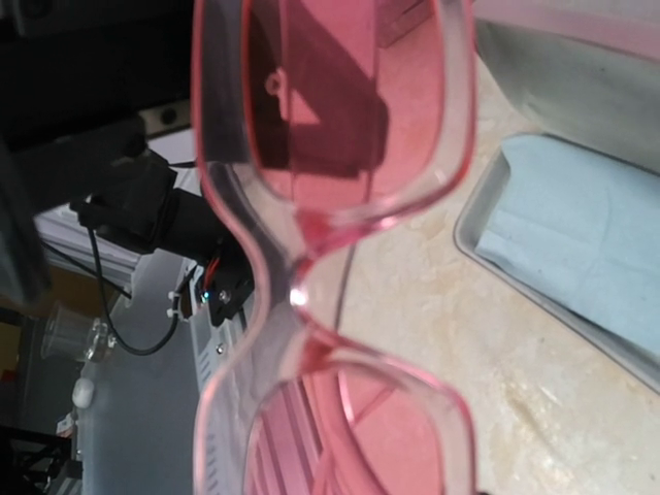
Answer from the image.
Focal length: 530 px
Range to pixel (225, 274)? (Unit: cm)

Looking through the camera, pixel (225, 274) is about 48.5 centimeters away.

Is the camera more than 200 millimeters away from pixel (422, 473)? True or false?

true

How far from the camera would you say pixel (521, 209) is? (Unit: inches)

From the lens, pixel (521, 209) is about 9.7 inches away.

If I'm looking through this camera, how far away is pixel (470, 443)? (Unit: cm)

Pixel (470, 443) appears at a camera distance of 23.5 centimeters.

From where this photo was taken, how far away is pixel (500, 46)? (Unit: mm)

The z-distance from the camera to pixel (500, 46) is 220 millimeters.

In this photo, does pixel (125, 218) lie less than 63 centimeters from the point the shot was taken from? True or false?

true

